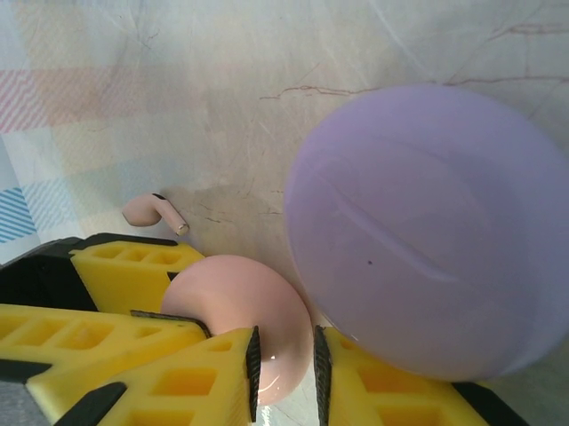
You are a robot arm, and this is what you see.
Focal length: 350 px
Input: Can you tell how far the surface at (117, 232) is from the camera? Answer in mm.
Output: 223 millimeters
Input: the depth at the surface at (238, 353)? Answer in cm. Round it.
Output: 7 centimeters
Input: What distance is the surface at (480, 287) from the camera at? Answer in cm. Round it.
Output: 4 centimeters
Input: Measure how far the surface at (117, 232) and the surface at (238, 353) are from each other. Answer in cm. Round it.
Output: 18 centimeters
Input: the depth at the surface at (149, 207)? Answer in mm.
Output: 151 millimeters
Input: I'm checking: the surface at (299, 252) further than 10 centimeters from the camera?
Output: no
